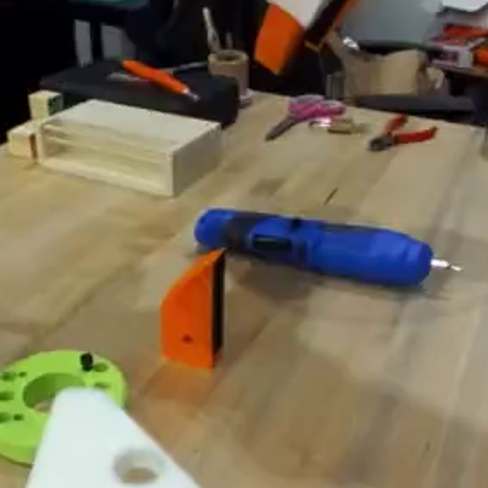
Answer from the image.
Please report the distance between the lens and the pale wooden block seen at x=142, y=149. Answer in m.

0.681 meters

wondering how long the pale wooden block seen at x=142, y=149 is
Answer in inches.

8.3 inches

